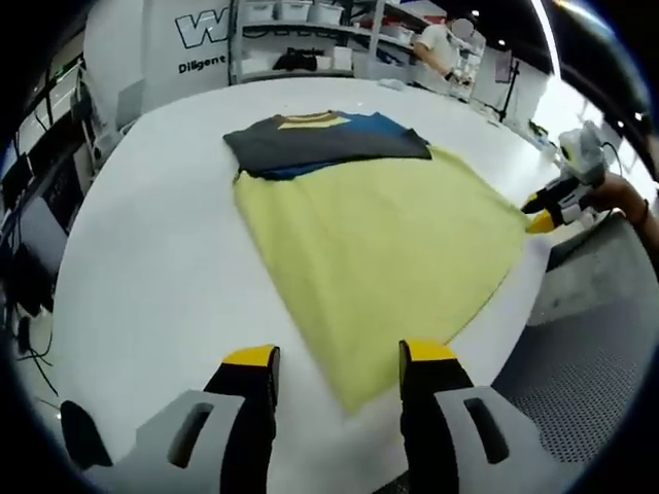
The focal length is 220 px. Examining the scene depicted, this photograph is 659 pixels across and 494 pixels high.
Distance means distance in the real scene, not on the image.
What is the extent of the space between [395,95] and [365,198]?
814 mm

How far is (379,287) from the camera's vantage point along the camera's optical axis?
157 mm

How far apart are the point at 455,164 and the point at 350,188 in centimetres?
23.4

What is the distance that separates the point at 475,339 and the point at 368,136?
32.5 centimetres

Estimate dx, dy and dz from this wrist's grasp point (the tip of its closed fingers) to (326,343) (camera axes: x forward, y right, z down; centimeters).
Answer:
(0.3, -0.2, 1.0)

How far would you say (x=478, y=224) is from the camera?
0.723ft

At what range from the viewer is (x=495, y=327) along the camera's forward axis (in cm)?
13.9

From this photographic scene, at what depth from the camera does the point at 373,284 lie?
158 mm

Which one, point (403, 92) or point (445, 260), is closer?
point (445, 260)

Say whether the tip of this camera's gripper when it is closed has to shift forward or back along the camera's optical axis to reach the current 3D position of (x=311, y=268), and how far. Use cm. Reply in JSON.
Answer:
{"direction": "forward", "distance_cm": 3.7}

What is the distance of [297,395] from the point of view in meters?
0.104

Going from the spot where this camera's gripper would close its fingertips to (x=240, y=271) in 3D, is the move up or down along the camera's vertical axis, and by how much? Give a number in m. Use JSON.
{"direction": "up", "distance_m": 0.032}

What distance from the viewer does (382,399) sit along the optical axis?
0.106 meters

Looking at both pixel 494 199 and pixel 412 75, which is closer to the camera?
pixel 494 199

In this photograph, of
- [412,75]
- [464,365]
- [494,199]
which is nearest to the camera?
[464,365]

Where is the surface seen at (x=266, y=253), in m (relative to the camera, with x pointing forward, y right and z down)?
(0.166, -0.054, 0.005)

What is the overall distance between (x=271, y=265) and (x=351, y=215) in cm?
8.7

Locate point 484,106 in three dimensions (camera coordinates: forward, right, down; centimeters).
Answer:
(125.6, 129.9, -121.9)

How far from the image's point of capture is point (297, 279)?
15.4 cm

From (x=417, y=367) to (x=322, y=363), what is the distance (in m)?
0.062

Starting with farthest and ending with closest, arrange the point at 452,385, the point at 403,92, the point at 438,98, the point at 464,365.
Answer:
the point at 438,98 → the point at 403,92 → the point at 464,365 → the point at 452,385

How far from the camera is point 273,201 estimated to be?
0.667ft

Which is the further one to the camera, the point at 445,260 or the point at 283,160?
the point at 283,160

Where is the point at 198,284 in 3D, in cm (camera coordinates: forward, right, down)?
(14.1, -10.3, 2.8)

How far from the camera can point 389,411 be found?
0.102 metres

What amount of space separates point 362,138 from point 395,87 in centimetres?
90.3

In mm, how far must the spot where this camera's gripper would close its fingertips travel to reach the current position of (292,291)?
40
